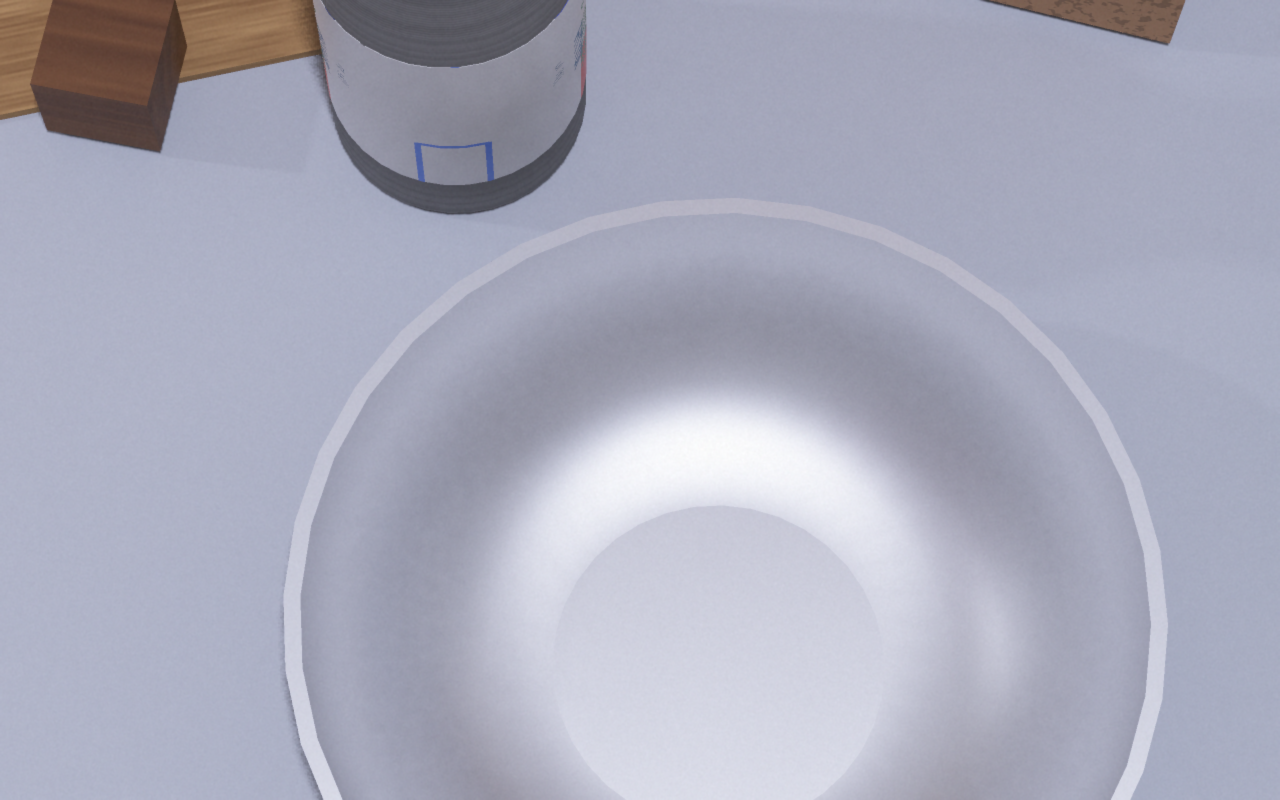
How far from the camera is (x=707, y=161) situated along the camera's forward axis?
0.728 metres

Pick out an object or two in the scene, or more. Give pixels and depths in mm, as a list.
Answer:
- block (110, 69): 705 mm

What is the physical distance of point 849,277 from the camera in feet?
2.260

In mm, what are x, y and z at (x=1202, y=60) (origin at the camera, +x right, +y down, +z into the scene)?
(112, -68, 737)

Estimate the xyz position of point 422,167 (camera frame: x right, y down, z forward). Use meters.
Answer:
(-0.041, -0.044, 0.700)

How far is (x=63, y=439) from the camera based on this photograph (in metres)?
0.709

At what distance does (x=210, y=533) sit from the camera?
70.3cm

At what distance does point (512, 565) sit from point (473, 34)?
10.9 centimetres

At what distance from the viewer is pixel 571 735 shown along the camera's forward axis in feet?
2.256

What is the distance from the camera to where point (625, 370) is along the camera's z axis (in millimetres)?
700

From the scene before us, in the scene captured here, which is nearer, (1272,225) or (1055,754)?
(1055,754)

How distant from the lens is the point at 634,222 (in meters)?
0.678

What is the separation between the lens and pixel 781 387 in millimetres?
703

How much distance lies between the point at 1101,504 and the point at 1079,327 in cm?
5.6

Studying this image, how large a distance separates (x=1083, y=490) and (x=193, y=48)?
0.651 ft

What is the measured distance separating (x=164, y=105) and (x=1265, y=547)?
0.229 m
